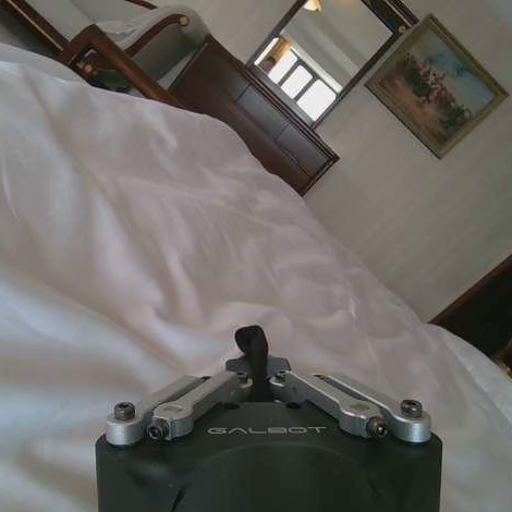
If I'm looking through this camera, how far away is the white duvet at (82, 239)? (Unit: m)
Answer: 0.232 meters
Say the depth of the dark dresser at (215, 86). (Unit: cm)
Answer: 282.4 centimeters
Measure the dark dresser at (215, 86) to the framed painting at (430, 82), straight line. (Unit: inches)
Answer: 61.9 inches
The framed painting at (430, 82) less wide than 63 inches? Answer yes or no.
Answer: Yes
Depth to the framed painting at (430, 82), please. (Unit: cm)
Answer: 307.8 centimeters
